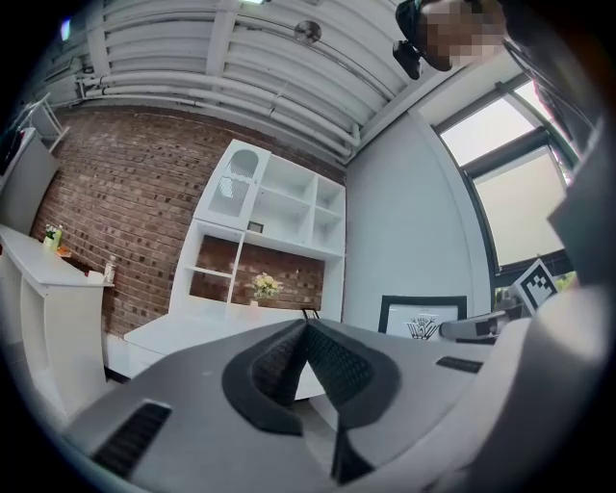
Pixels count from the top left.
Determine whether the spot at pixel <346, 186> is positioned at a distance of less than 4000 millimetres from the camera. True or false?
True.
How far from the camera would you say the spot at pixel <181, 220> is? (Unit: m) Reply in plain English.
Along the camera's viewing axis, the spot at pixel <181, 220> is 0.841 metres out.
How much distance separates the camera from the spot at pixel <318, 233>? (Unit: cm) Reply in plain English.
Measured from the camera, the spot at pixel <318, 233> is 125.8 centimetres away.
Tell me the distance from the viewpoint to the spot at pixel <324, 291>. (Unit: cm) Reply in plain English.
From the lens, the spot at pixel <324, 291> is about 112.3 centimetres away.
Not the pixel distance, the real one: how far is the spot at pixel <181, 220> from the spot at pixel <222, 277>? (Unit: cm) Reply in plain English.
From the spot at pixel <181, 220> to the spot at pixel <222, 277> it is 52.1 centimetres.
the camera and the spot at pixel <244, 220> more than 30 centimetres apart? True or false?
True.
